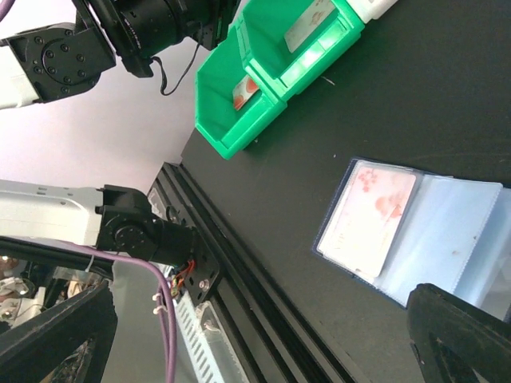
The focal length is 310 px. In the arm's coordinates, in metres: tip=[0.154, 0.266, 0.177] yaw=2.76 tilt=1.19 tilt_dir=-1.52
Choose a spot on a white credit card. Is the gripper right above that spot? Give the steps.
White credit card: at (361, 230)
Going straight down, the gripper lands at: (464, 343)
Error right in the image ~ -0.049 m
Error up in the image ~ 0.091 m
Image right, in the arm's axes = (cos(yaw), sin(yaw)) = (cos(2.76), sin(2.76)) = (-0.928, 0.372)
Image up, in the arm's axes = (-sin(yaw), cos(yaw)) = (-0.372, -0.928)
Move = error right * image right + error up * image up = -0.049 * (-0.928, 0.372) + 0.091 * (-0.372, -0.928) = (0.012, -0.103) m
New position = tip + move = (0.154, 0.266) + (0.012, -0.103) = (0.166, 0.163) m
Length of the move = sqrt(0.012**2 + (-0.103)**2) = 0.104 m
Lined up (within 0.02 m)? 0.104 >= 0.02, so no
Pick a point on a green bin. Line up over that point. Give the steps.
Green bin: at (288, 72)
Going straight down, the gripper lands at: (464, 343)
Error right in the image ~ -0.082 m
Error up in the image ~ 0.302 m
Image right, in the arm's axes = (cos(yaw), sin(yaw)) = (cos(2.76), sin(2.76)) = (-0.928, 0.372)
Image up, in the arm's axes = (-sin(yaw), cos(yaw)) = (-0.372, -0.928)
Move = error right * image right + error up * image up = -0.082 * (-0.928, 0.372) + 0.302 * (-0.372, -0.928) = (-0.036, -0.311) m
New position = tip + move = (0.154, 0.266) + (-0.036, -0.311) = (0.118, -0.045) m
Length of the move = sqrt((-0.036)**2 + (-0.311)**2) = 0.313 m
Lined up before the move (within 0.02 m)? 0.313 >= 0.02, so no
